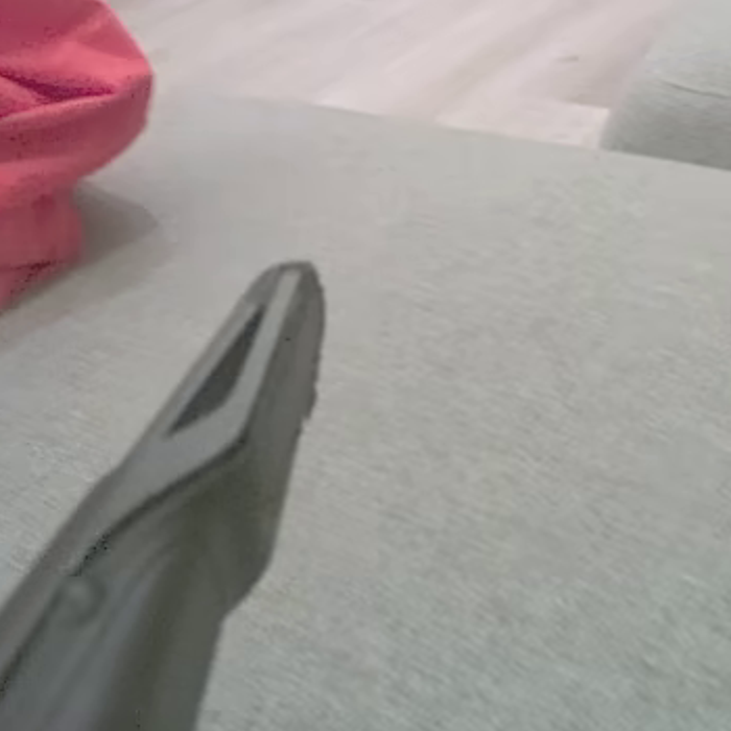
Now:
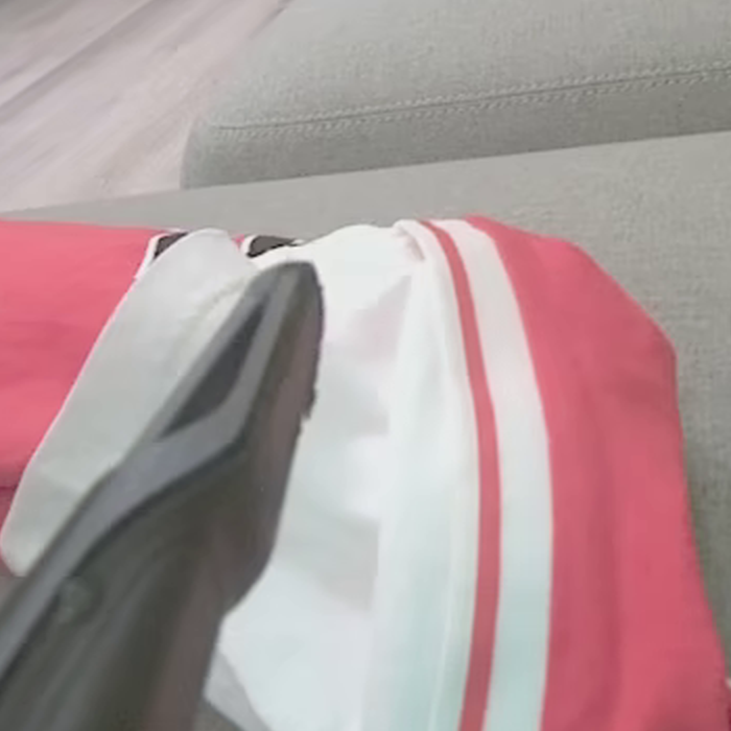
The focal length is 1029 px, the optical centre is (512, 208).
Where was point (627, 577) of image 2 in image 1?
out of view
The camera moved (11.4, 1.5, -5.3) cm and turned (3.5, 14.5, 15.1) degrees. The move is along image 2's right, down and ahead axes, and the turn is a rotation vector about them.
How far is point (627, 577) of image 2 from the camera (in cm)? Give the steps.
In image 1: out of view, so can't triangulate
Estimated depth ≈ 16.3 cm
